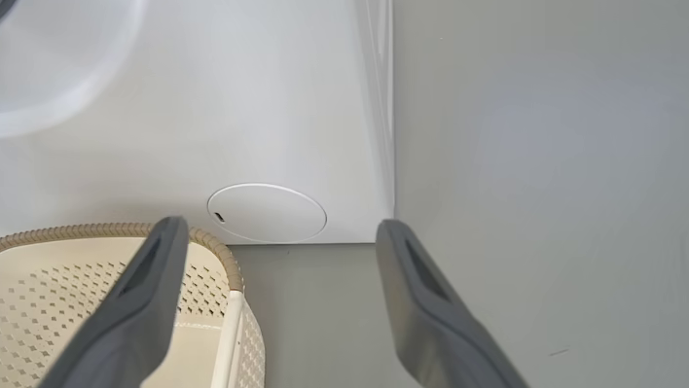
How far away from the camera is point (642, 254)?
419 mm

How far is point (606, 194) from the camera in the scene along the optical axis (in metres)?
0.452

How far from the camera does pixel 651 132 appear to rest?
479 millimetres

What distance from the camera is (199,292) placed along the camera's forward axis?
403 mm

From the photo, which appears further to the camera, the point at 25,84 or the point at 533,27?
the point at 533,27

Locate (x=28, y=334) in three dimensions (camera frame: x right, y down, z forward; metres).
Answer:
(-0.299, 0.137, 0.420)

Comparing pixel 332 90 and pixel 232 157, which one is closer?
pixel 332 90

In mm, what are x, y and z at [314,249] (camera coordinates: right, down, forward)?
(-29, 54, 464)

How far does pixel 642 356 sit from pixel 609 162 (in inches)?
6.80

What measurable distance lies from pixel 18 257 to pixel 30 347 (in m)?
0.103

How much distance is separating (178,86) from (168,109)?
2.6 cm

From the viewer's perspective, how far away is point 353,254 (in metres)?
0.455

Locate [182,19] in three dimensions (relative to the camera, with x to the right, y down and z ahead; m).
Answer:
(-0.086, -0.093, 0.239)

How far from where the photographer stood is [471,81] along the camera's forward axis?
549 mm

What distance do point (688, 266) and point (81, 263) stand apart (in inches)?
19.30

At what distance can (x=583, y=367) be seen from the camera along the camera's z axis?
14.91 inches

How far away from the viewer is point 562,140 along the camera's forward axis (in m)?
0.490

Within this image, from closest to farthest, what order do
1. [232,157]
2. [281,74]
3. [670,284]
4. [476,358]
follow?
[476,358] → [281,74] → [232,157] → [670,284]

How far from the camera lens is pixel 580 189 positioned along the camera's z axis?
459 mm

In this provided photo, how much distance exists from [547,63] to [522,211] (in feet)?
0.638

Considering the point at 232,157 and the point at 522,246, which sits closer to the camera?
the point at 232,157

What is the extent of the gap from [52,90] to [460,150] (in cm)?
37.9

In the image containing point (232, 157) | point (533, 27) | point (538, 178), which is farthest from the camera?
point (533, 27)
